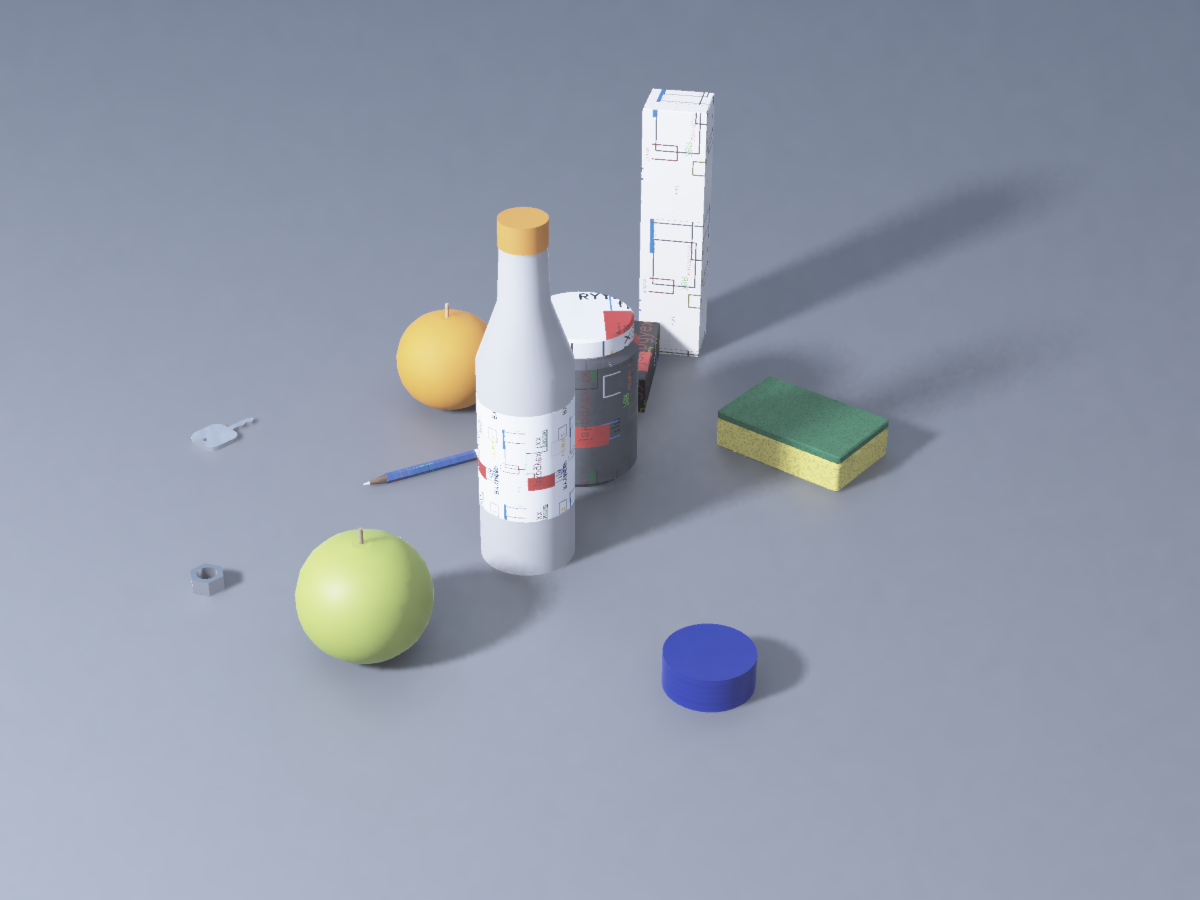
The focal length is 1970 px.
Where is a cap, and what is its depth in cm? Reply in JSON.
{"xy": [709, 667], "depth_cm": 112.0}
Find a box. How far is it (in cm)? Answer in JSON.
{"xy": [676, 216], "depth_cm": 142.4}
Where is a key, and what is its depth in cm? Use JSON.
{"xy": [219, 435], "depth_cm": 137.3}
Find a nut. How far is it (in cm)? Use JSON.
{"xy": [207, 579], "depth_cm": 121.3}
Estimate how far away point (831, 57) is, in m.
2.03
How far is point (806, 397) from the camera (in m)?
1.37
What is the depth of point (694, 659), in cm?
112.7
